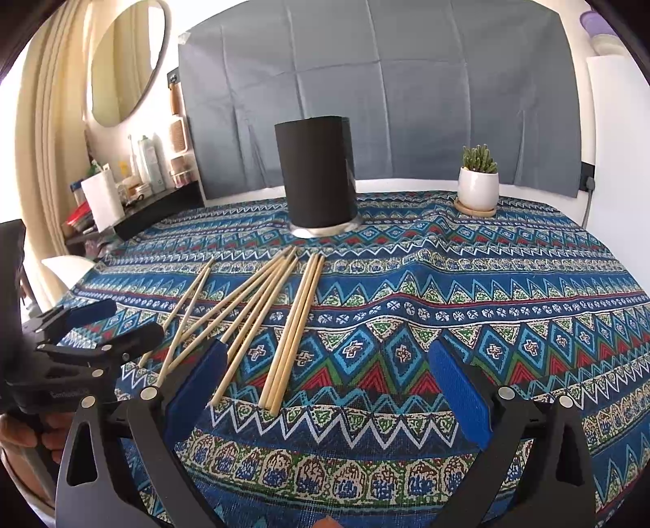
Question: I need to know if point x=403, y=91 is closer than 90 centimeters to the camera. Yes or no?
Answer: yes

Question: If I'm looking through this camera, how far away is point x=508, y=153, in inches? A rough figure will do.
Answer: approximately 18 inches

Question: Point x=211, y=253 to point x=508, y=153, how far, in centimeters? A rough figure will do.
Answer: approximately 69 centimeters

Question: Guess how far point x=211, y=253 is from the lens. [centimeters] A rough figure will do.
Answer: approximately 35 centimeters

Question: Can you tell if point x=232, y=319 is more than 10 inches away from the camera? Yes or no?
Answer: no

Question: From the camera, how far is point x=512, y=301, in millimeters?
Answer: approximately 182 millimeters

